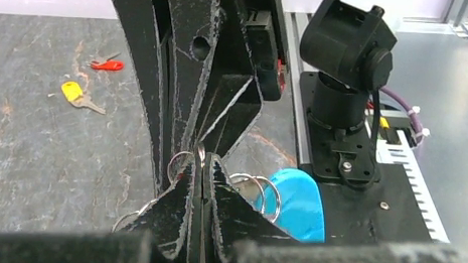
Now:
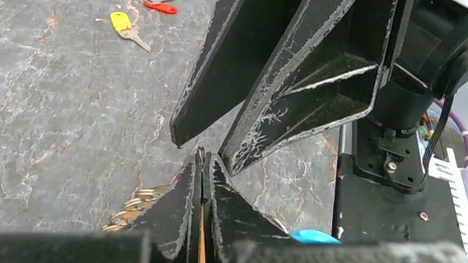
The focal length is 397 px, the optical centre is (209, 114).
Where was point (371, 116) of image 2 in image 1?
[318, 120]
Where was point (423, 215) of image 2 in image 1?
[383, 204]
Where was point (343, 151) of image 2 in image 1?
[302, 162]
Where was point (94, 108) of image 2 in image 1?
[62, 185]
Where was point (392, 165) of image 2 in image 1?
[346, 165]
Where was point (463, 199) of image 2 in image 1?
[419, 177]
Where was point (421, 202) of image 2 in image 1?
[379, 191]
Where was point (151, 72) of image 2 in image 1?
[110, 133]
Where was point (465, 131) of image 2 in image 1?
[410, 110]
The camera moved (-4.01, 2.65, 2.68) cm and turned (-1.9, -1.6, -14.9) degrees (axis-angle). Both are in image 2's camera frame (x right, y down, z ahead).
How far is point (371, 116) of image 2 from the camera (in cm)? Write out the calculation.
Same point in image 1: (318, 120)
Lens distortion: small
With the camera's turn undone = (318, 120) rotated by (1.9, 1.6, 14.9) degrees = (326, 136)
Parallax in x = 326 - 371 = -45 px
Pixels from centre = 326 - 209 = 117 px
Depth = (focal length * move right - pixels from centre * move ahead) / parallax = (397 * (-4.01) - 117 * 2.68) / (-45) = (-1591.97 - 313.56) / (-45) = -1905.53 / (-45) = 42.3 cm
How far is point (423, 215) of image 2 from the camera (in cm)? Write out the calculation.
Same point in image 1: (383, 204)
Lens distortion: small
With the camera's turn undone = (383, 204) rotated by (1.9, 1.6, 14.9) degrees = (367, 235)
Parallax in x = 367 - 423 = -56 px
Pixels from centre = 367 - 209 = 158 px
Depth = (focal length * move right - pixels from centre * move ahead) / parallax = (397 * (-4.01) - 158 * 2.68) / (-56) = (-1591.97 - 423.44) / (-56) = -2015.41 / (-56) = 36.0 cm
